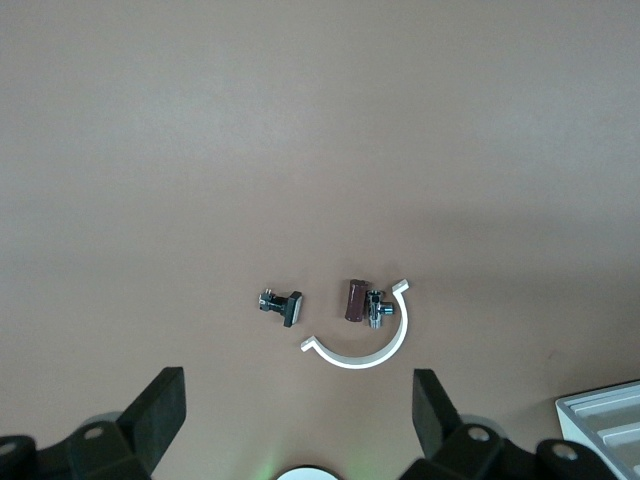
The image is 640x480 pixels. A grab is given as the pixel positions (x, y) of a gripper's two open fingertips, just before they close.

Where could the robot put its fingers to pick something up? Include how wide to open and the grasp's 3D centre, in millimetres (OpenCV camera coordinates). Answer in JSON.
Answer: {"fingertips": [[255, 306], [308, 305]], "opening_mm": 85, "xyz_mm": [-67, 98, 620]}

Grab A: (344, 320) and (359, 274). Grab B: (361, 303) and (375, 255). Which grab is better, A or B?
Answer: A

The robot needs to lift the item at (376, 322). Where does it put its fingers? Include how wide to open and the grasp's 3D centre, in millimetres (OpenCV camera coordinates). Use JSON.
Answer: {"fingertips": [[358, 325], [368, 273]], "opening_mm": 89, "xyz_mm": [63, 88, 613]}

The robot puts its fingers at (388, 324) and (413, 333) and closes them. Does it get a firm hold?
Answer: Yes

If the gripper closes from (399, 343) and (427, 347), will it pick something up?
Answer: No

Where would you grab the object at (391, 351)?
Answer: [[380, 339], [407, 345]]

